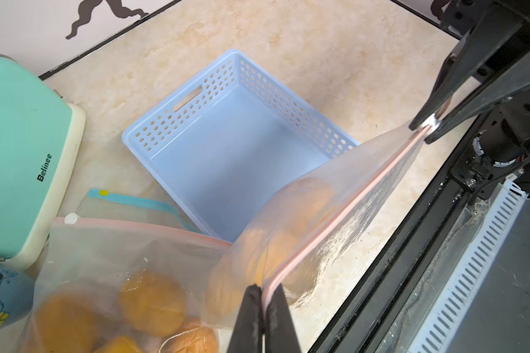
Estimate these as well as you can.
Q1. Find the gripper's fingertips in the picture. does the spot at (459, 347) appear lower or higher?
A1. lower

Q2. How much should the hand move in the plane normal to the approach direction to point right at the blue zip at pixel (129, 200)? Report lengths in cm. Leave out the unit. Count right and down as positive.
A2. (-22, 17)

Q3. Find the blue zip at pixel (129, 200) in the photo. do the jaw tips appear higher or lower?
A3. lower

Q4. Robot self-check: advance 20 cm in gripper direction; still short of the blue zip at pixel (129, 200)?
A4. yes

